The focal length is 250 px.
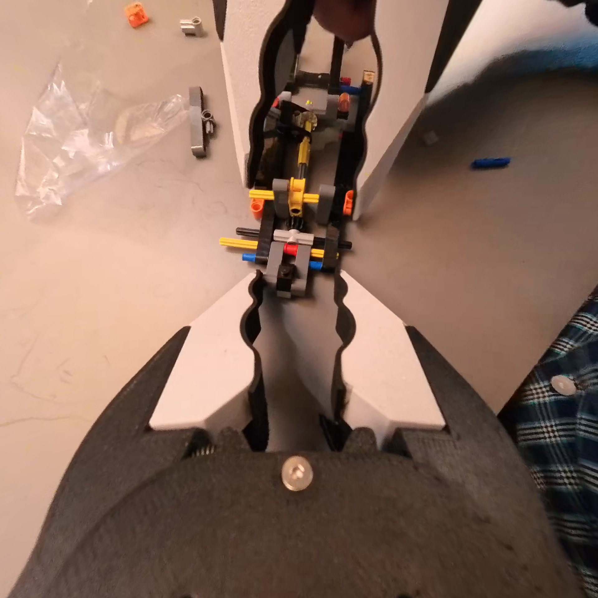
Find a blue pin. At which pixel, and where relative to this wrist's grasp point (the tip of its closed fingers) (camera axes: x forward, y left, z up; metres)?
(490,163), offset (0.019, -0.130, 0.077)

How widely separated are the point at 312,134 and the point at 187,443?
195 millimetres

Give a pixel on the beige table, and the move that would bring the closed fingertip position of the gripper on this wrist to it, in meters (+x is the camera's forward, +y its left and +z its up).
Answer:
(97,323), offset (-0.006, 0.117, -0.030)

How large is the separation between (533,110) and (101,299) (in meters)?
0.326

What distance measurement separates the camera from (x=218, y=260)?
156 millimetres

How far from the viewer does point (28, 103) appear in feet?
0.585

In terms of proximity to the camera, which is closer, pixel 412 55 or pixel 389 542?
pixel 389 542

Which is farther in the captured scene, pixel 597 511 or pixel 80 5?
pixel 80 5

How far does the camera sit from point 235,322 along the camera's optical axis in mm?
94

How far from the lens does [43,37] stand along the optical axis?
7.57 inches

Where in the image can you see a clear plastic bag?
(80,135)

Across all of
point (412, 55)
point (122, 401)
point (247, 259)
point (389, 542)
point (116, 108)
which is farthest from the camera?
point (116, 108)

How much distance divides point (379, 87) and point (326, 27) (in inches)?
2.82

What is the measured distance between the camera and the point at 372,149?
4.72 inches

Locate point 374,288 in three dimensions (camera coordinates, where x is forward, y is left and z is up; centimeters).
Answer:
(15.5, -4.7, 0.6)

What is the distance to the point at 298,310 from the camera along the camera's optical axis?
150 millimetres

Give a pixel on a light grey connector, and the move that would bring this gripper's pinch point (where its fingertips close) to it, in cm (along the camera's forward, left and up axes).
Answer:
(191, 26), offset (3.9, 8.2, 19.2)

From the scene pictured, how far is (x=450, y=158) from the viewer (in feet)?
0.578

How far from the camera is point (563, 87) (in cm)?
19.2

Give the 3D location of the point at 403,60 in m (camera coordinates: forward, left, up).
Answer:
(0.099, -0.041, 0.094)

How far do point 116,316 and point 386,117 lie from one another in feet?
0.576

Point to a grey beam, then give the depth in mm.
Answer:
(198,121), 170 mm
